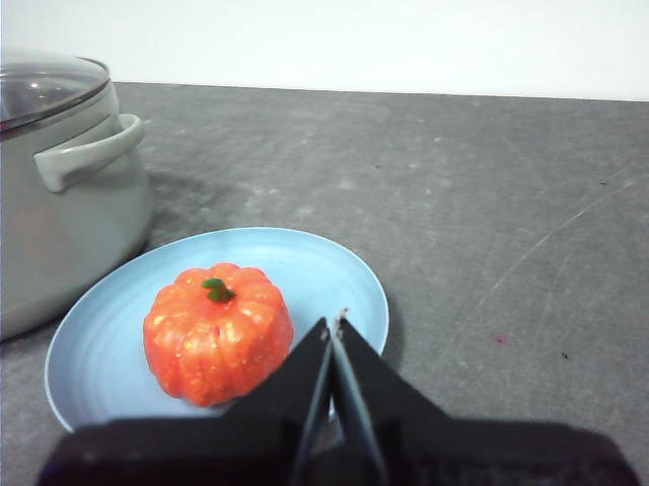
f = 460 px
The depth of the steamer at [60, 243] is 0.283 metres.
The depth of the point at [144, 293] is 0.323 metres.
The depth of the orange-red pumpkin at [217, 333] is 0.226 metres.
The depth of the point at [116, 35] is 0.830 metres.
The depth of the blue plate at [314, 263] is 0.341 metres.
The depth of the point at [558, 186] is 0.447 metres.
